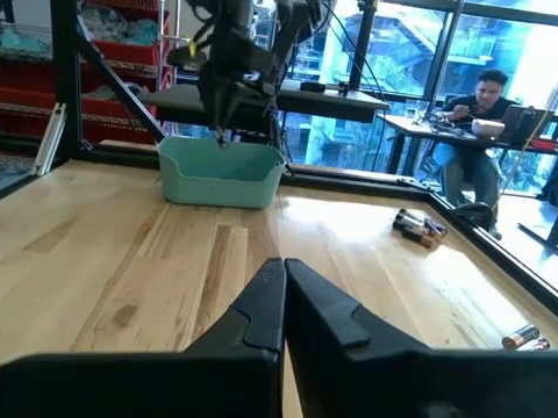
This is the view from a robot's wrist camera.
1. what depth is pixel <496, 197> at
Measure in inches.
107.2
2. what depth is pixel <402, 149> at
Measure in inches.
103.3
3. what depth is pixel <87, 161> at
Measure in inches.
28.0
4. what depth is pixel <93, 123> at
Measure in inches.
81.7
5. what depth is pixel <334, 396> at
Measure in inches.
2.5
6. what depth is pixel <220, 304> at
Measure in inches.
14.8
